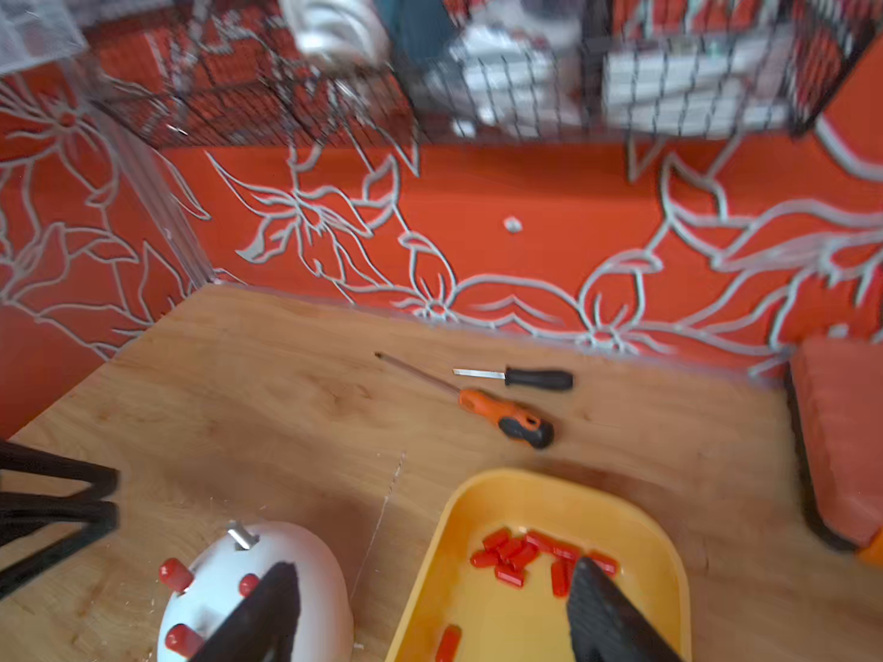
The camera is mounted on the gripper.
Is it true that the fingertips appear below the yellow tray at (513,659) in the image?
No
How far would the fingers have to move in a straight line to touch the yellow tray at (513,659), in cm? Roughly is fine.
About 26 centimetres
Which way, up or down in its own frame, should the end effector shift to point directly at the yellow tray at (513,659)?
Down
